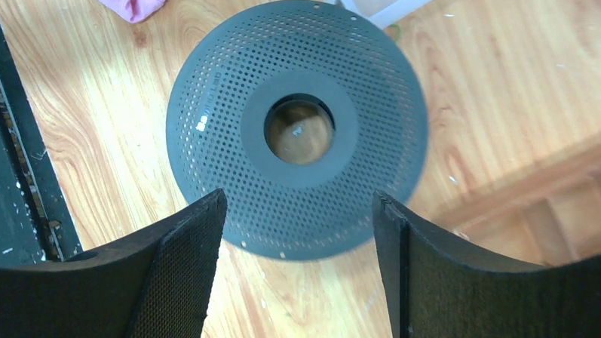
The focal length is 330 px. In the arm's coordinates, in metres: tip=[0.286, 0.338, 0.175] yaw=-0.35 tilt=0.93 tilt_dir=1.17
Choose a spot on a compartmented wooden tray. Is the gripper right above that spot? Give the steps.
Compartmented wooden tray: at (554, 220)
Where the gripper would land: (295, 189)
Offset right in the picture: about 0.223 m
Offset up in the picture: about -0.027 m
Picture right, in the arm's axes = (cos(yaw), sin(yaw)) = (cos(-0.35), sin(-0.35)) = (0.939, -0.343)
Picture up, in the arm's axes = (-sin(yaw), cos(yaw)) = (0.343, 0.939)
Move = offset right * picture right + offset up * picture up = 0.223 * (0.939, -0.343) + (-0.027) * (0.343, 0.939) = (0.200, -0.102) m
New position = tip + move = (0.286, 0.338) + (0.200, -0.102) = (0.486, 0.236) m
Distance to move = sqrt(0.200^2 + (-0.102)^2) = 0.225 m
Lined up (within 0.02 m)? 0.225 >= 0.02, so no
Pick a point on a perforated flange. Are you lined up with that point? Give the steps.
Perforated flange: at (295, 47)
Where the gripper would land: (295, 189)
Offset right in the picture: about -0.001 m
Offset up in the picture: about 0.108 m
Picture right, in the arm's axes = (cos(yaw), sin(yaw)) = (cos(-0.35), sin(-0.35)) = (0.939, -0.343)
Picture up, in the arm's axes = (-sin(yaw), cos(yaw)) = (0.343, 0.939)
Move = offset right * picture right + offset up * picture up = -0.001 * (0.939, -0.343) + 0.108 * (0.343, 0.939) = (0.036, 0.102) m
New position = tip + move = (0.286, 0.338) + (0.036, 0.102) = (0.322, 0.440) m
Distance to move = sqrt(0.036^2 + 0.102^2) = 0.108 m
Lined up (within 0.02 m)? 0.108 >= 0.02, so no
